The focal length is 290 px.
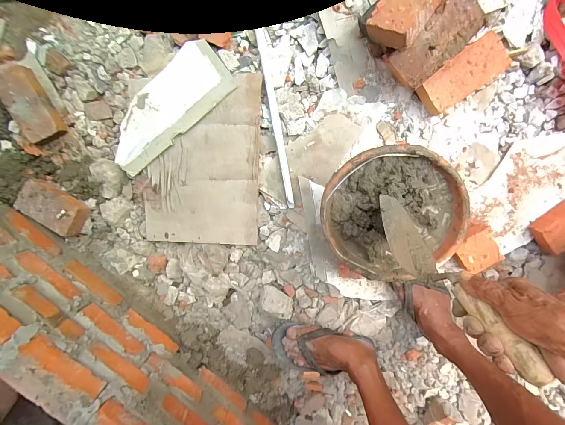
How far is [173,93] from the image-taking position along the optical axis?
0.649m

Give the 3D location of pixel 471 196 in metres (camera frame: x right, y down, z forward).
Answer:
(0.426, -0.035, 0.660)

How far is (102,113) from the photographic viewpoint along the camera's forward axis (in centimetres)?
69.1

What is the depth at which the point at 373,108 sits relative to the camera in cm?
62.8

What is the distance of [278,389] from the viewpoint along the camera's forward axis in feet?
2.675

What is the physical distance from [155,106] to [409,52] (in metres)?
0.532

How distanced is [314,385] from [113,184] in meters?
0.734

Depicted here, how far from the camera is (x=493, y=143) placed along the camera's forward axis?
0.640 meters

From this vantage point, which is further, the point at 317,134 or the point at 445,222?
the point at 317,134

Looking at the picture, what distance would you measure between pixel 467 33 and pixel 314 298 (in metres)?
0.632

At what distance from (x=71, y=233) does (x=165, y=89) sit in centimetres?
39.6

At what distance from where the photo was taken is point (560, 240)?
616 mm

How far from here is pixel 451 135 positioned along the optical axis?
639 millimetres

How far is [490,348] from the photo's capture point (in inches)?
11.98

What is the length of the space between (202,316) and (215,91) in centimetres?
56.5

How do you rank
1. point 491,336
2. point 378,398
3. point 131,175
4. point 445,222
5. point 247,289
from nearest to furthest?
point 491,336
point 445,222
point 378,398
point 131,175
point 247,289

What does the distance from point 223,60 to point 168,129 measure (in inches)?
7.61

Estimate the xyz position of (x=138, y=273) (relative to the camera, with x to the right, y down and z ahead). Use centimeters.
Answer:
(-37.6, 15.9, 77.4)

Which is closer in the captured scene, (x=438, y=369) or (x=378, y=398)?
(x=378, y=398)

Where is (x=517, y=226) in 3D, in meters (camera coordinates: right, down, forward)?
(0.529, 0.031, 0.658)

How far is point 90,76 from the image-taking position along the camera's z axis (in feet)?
2.208

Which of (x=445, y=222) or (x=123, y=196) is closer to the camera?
(x=445, y=222)

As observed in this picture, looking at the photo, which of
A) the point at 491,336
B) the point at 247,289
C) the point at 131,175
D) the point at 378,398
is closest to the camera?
the point at 491,336
